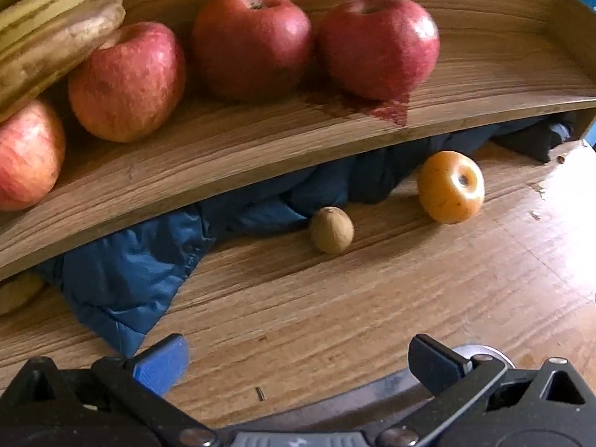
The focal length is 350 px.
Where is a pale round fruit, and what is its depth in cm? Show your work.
Location: (332, 230)
Edge pixels: (314, 214), (347, 246)
Apparent size = sqrt((347 - 314)^2 + (246 - 214)^2) = 46 px
Real size ≈ 2.7 cm
Distance from the camera = focal length * real size / apparent size = 350 * 2.7 / 46 = 20.5 cm
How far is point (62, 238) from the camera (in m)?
0.145
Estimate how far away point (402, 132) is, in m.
0.178
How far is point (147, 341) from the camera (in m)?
0.188
